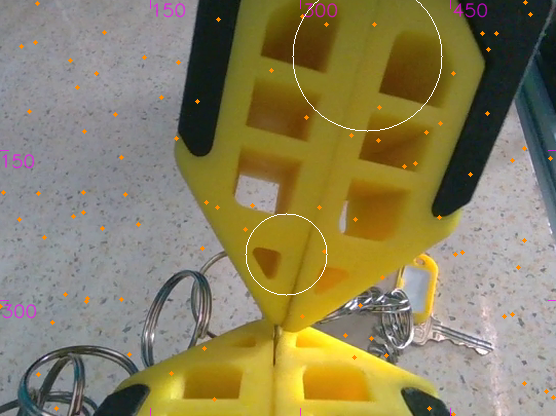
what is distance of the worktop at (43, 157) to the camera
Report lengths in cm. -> Approx. 32.8 cm
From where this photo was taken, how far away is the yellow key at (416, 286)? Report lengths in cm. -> Approx. 24.4 cm
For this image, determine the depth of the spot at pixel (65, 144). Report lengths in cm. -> Approx. 33.8 cm
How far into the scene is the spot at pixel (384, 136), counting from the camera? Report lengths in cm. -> Approx. 6.9 cm
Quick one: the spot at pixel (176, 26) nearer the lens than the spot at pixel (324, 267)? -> No
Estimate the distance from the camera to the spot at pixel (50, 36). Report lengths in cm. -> Approx. 45.4 cm
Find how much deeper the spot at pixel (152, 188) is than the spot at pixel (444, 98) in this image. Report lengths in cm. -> Approx. 24.0 cm
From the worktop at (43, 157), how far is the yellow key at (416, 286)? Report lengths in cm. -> Approx. 30.6 cm
